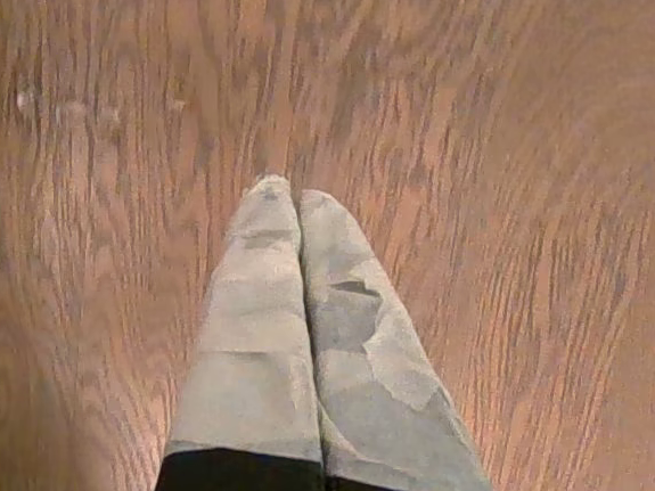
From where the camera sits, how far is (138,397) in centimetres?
54.0

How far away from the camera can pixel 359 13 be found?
499mm

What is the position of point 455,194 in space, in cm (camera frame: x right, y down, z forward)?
(8.9, -3.7, 54.1)

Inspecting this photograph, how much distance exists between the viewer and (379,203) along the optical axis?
1.749 ft

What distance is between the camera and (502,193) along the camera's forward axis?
1.792ft

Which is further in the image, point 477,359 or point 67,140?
point 477,359

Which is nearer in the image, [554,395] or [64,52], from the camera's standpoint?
[64,52]

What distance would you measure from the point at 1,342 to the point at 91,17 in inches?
9.53

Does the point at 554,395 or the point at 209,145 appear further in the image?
the point at 554,395

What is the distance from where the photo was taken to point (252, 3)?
0.486m

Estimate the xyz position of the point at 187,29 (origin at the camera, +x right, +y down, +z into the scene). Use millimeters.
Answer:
(-94, -145, 483)

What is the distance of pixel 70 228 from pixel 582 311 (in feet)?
1.255

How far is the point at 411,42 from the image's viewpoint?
1.673 ft

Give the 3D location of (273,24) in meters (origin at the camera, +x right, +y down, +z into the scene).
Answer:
(-0.037, -0.148, 0.492)

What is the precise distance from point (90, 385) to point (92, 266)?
94 millimetres

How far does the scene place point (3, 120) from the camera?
47.7cm

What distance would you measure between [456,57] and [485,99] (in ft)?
0.119

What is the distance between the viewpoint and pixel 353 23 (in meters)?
0.500

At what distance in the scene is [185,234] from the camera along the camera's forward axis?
20.30 inches

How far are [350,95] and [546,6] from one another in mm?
144

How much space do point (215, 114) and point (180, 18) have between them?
6.7 cm
